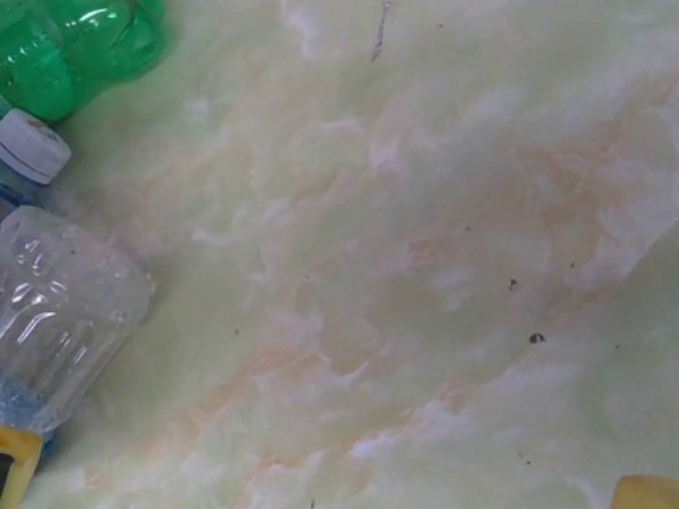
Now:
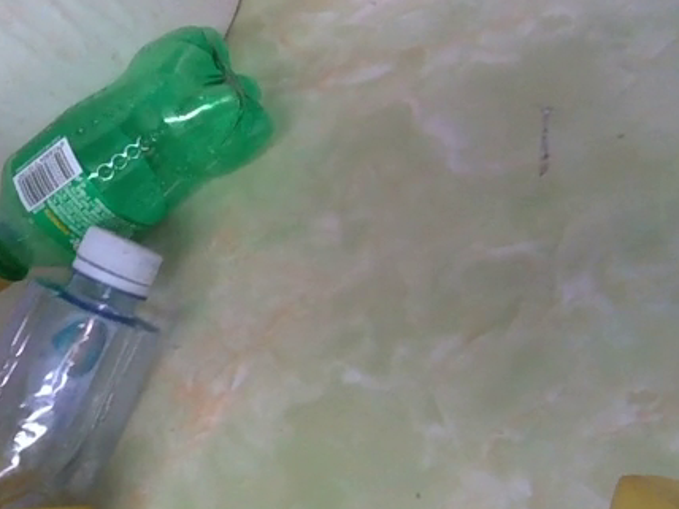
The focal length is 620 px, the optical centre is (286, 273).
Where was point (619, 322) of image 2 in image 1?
[412, 183]
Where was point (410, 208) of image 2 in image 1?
[266, 91]
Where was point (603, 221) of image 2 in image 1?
[415, 98]
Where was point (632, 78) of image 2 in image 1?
out of view
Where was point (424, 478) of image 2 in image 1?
[243, 317]
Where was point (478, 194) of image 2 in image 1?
[321, 77]
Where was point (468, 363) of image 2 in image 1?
[291, 221]
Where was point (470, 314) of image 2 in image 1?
[299, 180]
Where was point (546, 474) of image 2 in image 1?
[336, 311]
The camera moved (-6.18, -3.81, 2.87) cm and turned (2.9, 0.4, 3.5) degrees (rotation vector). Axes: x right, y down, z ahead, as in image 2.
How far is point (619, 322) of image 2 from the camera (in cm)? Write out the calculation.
Match in image 1: (412, 183)
Lens distortion: small
With the camera's turn undone = (412, 183) rotated by (-2.9, -0.4, -3.5) degrees = (402, 208)
Parallax in x = 402 − 619 = -217 px
Pixels from centre = 402 − 286 = 116 px
Depth = (focal length × move right − pixels from centre × move ahead) ÷ parallax = (620 × (-6.18) − 116 × 2.87) ÷ (-217) = (-3831.6 − 332.92) ÷ (-217) = -4164.52 ÷ (-217) = 19.2 cm
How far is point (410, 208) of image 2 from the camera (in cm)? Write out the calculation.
Match in image 1: (266, 91)
Lens distortion: small
With the camera's turn undone = (266, 91) rotated by (-2.9, -0.4, -3.5) degrees = (252, 126)
Parallax in x = 252 − 410 = -158 px
Pixels from centre = 252 − 286 = -34 px
Depth = (focal length × move right − pixels from centre × move ahead) ÷ parallax = (620 × (-6.18) − (-34) × 2.87) ÷ (-158) = (-3831.6 − (-97.58)) ÷ (-158) = -3734.02 ÷ (-158) = 23.6 cm
